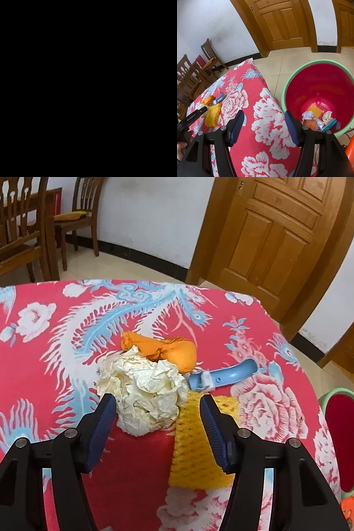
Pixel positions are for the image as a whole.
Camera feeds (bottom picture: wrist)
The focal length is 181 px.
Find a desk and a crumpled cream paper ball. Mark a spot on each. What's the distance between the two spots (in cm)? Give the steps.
Desk: at (17, 360), depth ≈ 15.0 cm
Crumpled cream paper ball: at (144, 392), depth ≈ 11.7 cm
Difference across the image ≈ 14.3 cm
Depth difference = 15.0 - 11.7 = 3.3 cm
Total distance = sqrt(difference across the image^2 + depth difference^2) = sqrt(14.3^2 + 3.3^2) = 14.7 cm
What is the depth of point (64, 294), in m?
0.23
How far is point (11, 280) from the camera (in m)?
1.13
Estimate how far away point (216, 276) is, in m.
1.41
